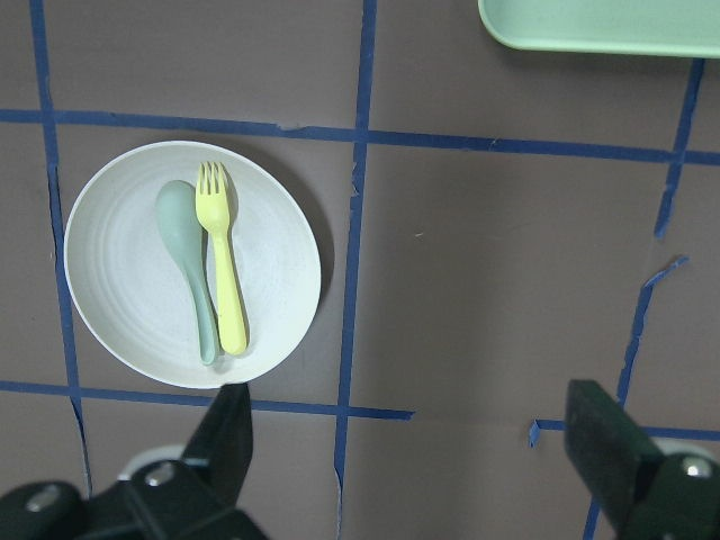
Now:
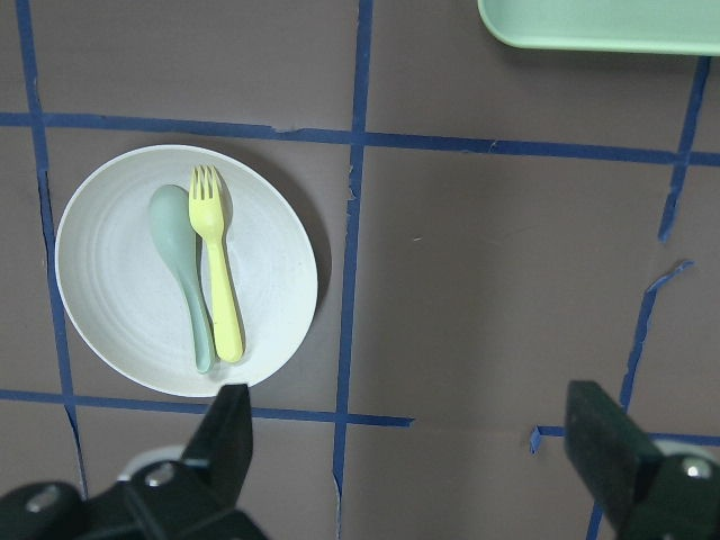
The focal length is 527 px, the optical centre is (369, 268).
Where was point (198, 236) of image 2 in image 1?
[204, 230]
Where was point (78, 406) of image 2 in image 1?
[83, 398]
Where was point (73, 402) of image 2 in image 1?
[79, 394]
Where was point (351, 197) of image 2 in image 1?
[354, 193]
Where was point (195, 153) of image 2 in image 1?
[202, 150]
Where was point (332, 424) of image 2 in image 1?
[334, 417]
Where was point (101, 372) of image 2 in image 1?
[107, 365]
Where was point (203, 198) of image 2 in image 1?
[209, 193]
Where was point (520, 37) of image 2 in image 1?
[520, 39]
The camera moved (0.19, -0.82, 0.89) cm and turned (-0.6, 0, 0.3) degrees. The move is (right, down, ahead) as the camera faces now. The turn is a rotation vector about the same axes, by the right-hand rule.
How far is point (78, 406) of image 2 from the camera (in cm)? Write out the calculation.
Match in image 1: (83, 398)
Lens distortion: small
Corrected for the turn = (83, 398) rotated by (0.6, 0, -0.3) degrees = (84, 394)
Disparity in y = 394 - 406 = -12 px
Pixels from centre = 394 - 268 = 126 px
Depth = (focal length * move down - pixels from centre * move ahead) / disparity = (527 * (-0.82) - 126 * 0.89) / (-12) = (-432.14 - 112.14) / (-12) = -544.28 / (-12) = 45.4 cm
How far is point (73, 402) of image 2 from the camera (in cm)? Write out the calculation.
Match in image 1: (79, 394)
Lens distortion: small
Corrected for the turn = (79, 394) rotated by (0.6, 0, -0.3) degrees = (80, 390)
Disparity in y = 390 - 402 = -12 px
Pixels from centre = 390 - 268 = 122 px
Depth = (focal length * move down - pixels from centre * move ahead) / disparity = (527 * (-0.82) - 122 * 0.89) / (-12) = (-432.14 - 108.58) / (-12) = -540.72 / (-12) = 45.1 cm
